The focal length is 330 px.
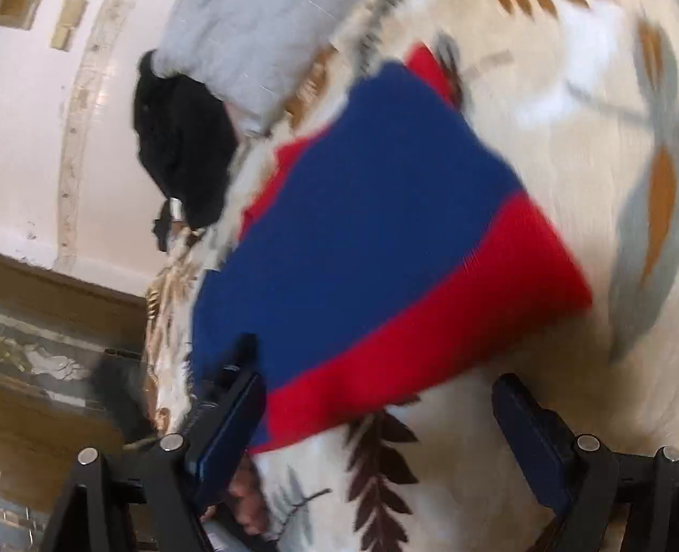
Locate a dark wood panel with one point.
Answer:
[22, 324]

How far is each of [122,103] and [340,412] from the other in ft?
3.483

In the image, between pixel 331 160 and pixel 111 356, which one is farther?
pixel 111 356

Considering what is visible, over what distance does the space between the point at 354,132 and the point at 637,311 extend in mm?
205

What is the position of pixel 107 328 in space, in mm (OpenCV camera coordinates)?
(-1007, 216, 1149)

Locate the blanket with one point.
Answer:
(663, 252)

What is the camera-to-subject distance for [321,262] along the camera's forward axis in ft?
0.702

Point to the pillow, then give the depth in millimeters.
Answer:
(272, 13), 341 millimeters

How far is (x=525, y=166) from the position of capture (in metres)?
0.125

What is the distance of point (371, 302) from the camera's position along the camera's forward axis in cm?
16.6

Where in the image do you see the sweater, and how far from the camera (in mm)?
(369, 228), 183 mm

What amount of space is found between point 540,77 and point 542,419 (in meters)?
0.161

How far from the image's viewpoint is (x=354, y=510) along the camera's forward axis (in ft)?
0.485

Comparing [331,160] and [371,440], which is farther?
[331,160]

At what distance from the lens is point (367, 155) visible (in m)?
0.201

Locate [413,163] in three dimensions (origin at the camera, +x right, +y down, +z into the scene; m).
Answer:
(0.039, -0.060, 0.166)

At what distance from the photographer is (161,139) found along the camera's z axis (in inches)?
24.62

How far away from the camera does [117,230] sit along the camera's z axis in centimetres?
110.7

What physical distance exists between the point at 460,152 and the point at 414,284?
6.8 centimetres

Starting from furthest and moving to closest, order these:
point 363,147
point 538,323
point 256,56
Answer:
point 256,56, point 363,147, point 538,323

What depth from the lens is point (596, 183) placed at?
95 millimetres
